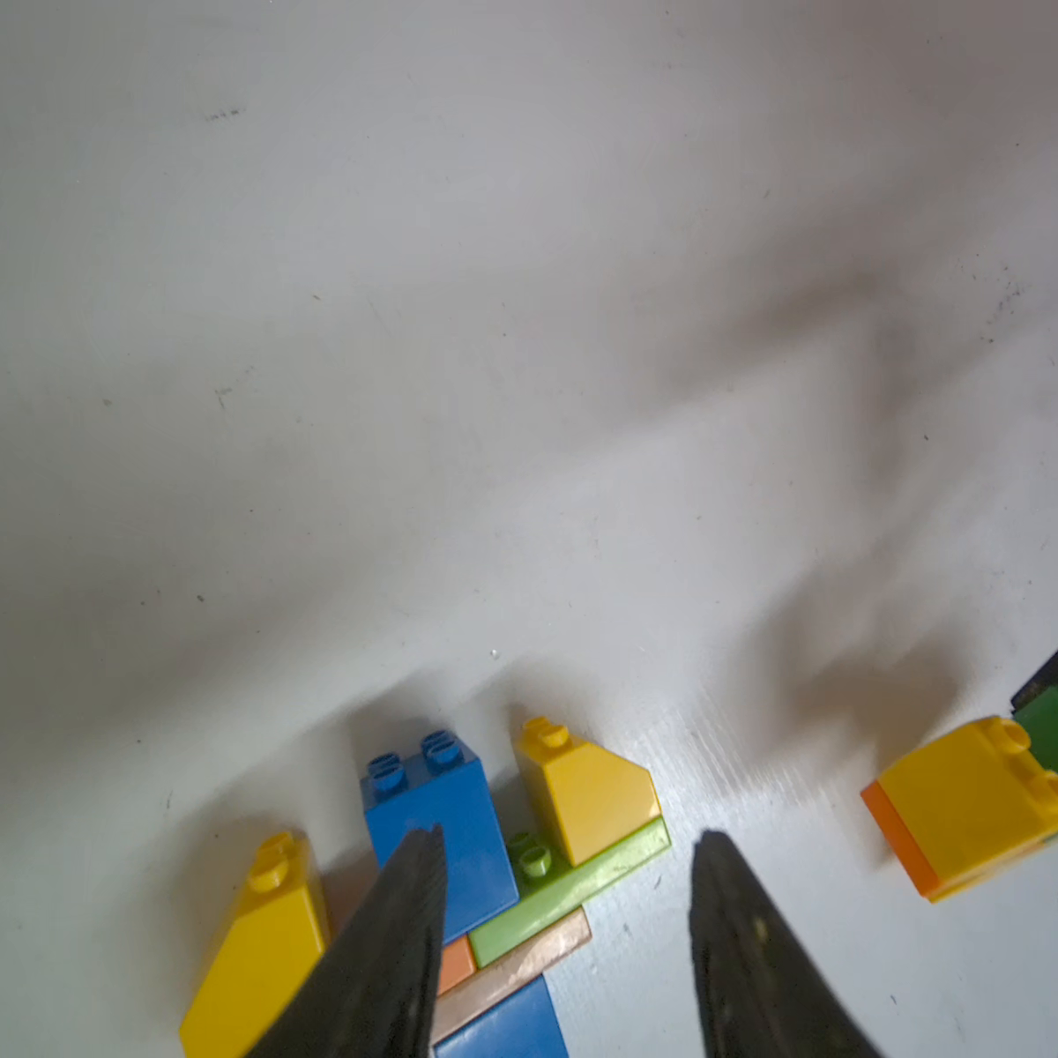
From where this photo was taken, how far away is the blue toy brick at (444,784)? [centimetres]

15.6 centimetres

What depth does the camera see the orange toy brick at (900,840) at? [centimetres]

19.7 centimetres

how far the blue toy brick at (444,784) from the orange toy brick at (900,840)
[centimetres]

15.3 centimetres

